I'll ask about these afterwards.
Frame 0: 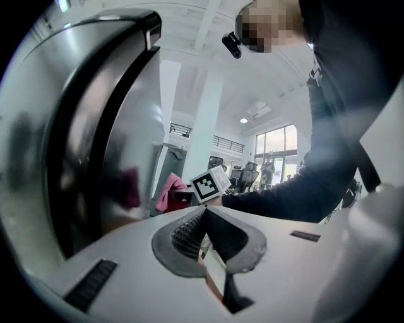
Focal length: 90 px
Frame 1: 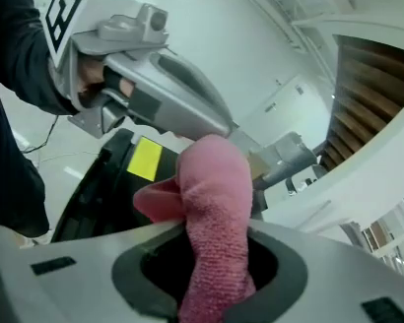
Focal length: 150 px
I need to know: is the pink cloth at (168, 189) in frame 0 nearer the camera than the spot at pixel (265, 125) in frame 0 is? yes
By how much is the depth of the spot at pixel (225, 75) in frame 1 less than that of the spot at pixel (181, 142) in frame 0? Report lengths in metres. 3.57 metres
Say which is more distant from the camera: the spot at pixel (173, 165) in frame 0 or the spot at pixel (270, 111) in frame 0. the spot at pixel (270, 111) in frame 0
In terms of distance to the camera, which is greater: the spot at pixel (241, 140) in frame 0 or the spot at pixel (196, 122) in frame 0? the spot at pixel (241, 140) in frame 0
